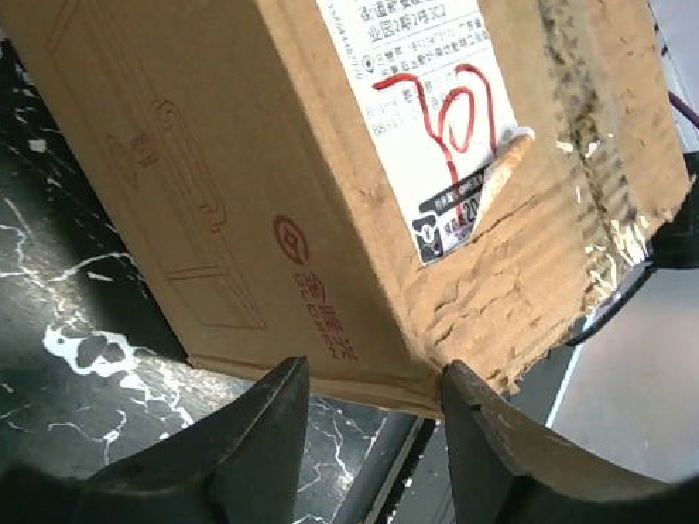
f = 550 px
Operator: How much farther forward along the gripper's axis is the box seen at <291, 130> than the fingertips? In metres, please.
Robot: 0.030 m
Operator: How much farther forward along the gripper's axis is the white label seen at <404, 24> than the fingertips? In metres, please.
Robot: 0.059 m
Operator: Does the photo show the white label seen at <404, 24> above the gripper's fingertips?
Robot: yes
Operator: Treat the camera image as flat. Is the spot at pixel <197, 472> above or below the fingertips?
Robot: below
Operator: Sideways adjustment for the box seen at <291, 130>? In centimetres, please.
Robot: 1.9 cm to the left
